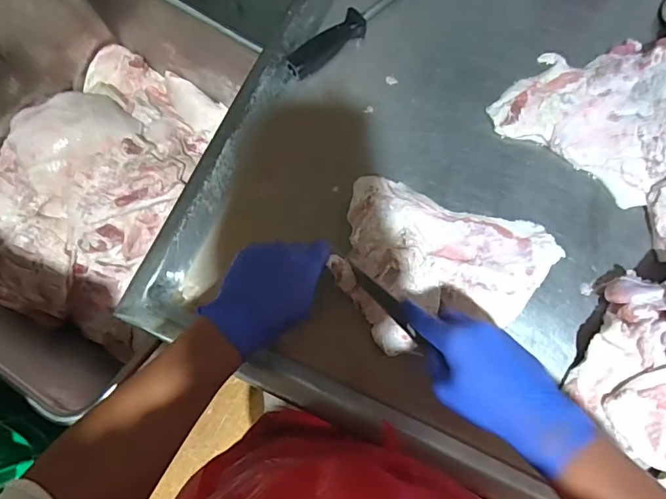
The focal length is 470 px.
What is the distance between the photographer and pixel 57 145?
0.936 m

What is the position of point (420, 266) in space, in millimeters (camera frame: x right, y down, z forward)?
(101, 20, 538)

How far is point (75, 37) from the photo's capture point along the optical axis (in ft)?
3.532

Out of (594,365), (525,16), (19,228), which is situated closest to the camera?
(594,365)

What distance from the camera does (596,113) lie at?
59.2 cm

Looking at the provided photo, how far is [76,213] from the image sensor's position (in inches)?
37.08

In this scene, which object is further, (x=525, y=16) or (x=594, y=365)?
(x=525, y=16)

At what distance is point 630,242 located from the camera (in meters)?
0.589

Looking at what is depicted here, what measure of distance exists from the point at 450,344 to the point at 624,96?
41.5cm

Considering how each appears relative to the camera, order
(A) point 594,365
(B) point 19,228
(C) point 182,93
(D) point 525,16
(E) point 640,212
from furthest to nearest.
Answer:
(C) point 182,93
(B) point 19,228
(D) point 525,16
(E) point 640,212
(A) point 594,365

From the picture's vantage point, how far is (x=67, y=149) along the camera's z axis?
37.10 inches

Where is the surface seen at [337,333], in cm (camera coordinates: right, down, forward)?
(0.5, 10.7, 59.7)

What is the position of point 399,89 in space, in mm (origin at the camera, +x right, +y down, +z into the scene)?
(90, -217, 635)

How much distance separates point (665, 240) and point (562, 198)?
0.416 ft

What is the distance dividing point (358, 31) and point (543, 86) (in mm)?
255

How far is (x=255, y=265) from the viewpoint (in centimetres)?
47.0

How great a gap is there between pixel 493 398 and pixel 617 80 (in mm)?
458

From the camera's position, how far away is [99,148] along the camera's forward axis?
3.124 ft

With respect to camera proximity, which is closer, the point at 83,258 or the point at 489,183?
the point at 489,183

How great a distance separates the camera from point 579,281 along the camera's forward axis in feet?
1.890

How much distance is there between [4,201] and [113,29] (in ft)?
1.524

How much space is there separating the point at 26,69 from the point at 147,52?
0.263 meters
